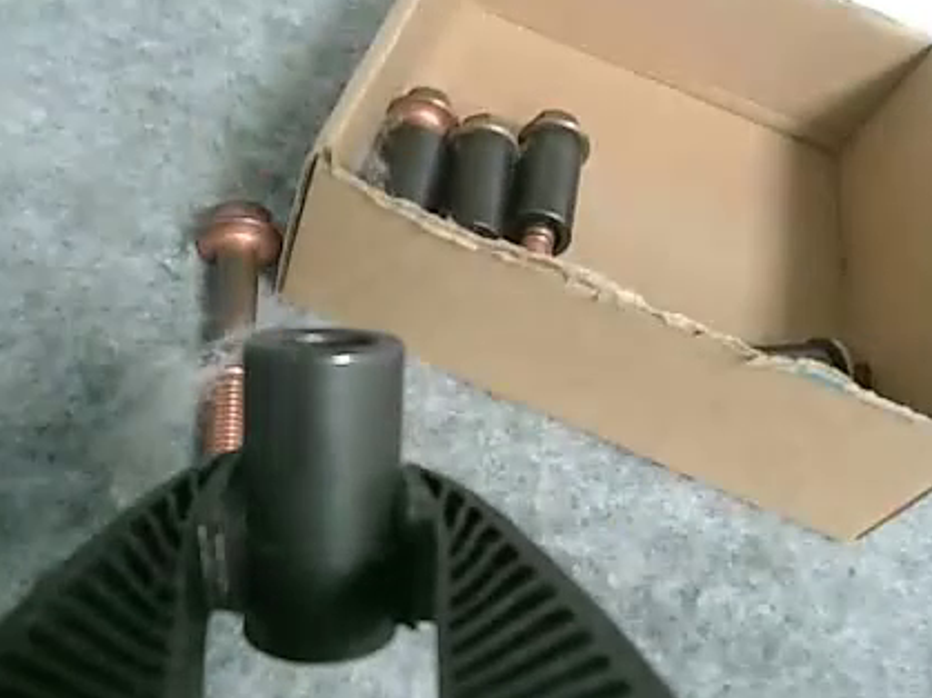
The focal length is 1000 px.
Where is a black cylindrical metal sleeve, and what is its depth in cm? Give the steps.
Position in the image: (321, 481)
Edges: (319, 330), (324, 661)
Span in the image = √((324 - 319)² + (661 - 330)²) = 331 px
Actual span ≈ 3.6 cm
Depth = focal length × actual span / span in the image = 1000 × 3.6 / 331 = 10.9 cm
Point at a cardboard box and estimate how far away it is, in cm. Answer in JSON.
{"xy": [777, 181], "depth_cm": 32.8}
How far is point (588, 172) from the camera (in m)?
0.306
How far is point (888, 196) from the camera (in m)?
0.297
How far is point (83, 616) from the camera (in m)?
0.090
